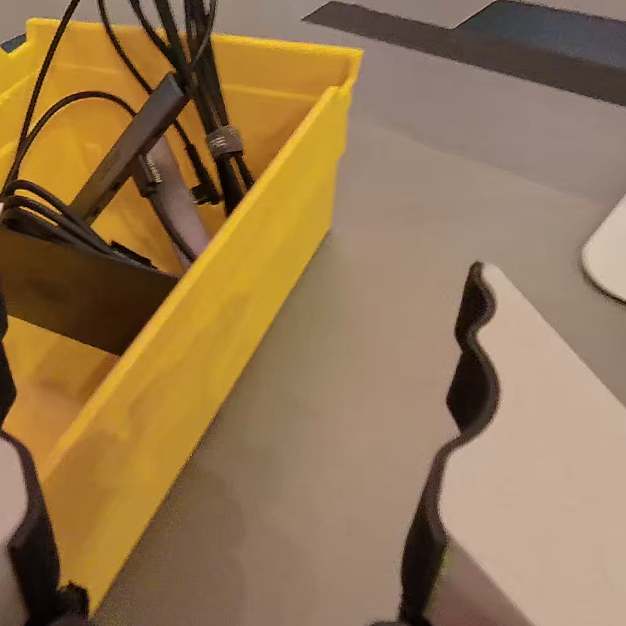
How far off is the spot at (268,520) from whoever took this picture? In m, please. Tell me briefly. Somewhere near 0.246 m.
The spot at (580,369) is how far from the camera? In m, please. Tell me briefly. 0.103 m.
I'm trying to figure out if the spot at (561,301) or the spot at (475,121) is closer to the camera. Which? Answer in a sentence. The spot at (561,301) is closer to the camera.
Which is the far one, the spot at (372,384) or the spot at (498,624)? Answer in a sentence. The spot at (372,384) lies farther out.
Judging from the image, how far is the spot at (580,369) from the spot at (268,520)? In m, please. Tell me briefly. About 0.172 m.
